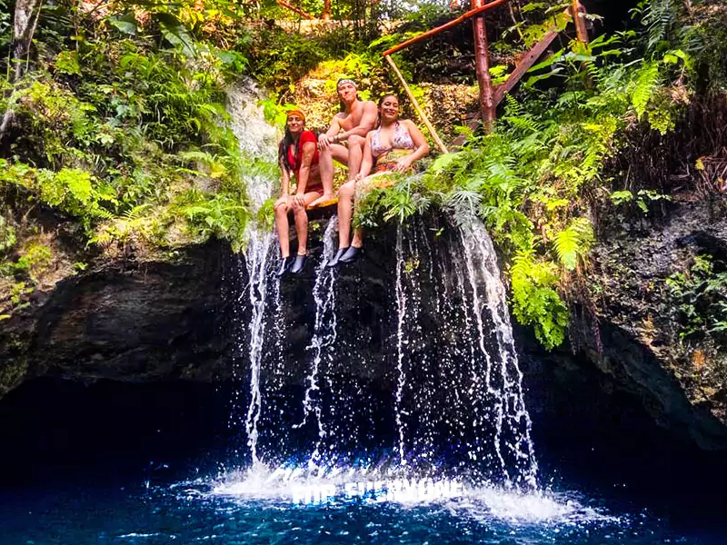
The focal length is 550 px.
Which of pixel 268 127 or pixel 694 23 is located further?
pixel 268 127

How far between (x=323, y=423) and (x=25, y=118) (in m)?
5.22

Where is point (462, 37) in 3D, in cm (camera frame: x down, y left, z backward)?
(-384, -161, -903)

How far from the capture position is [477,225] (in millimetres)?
5516

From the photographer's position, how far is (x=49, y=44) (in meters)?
7.11

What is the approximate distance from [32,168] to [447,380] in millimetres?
5305

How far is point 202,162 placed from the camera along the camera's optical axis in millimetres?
7207

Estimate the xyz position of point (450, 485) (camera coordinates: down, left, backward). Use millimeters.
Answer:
(2533, -1034, -6573)

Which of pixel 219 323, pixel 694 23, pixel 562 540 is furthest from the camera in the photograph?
pixel 219 323

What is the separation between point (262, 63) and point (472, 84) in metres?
3.44

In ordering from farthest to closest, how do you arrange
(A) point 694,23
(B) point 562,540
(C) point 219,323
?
1. (C) point 219,323
2. (A) point 694,23
3. (B) point 562,540

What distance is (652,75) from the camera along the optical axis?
16.8 ft

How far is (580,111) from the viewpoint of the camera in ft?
19.8

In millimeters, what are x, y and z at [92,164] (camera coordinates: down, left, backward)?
(-1221, 3071, -6353)

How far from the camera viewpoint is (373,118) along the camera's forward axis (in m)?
6.63

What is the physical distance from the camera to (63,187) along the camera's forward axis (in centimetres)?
572

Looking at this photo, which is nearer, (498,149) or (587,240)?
(587,240)

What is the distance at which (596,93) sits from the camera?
6.20 meters

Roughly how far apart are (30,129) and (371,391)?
512 cm

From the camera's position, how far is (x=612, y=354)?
17.2 feet

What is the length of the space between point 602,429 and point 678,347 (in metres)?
2.50

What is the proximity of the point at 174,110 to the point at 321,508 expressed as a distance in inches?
207

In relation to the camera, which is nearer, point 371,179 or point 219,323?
point 371,179
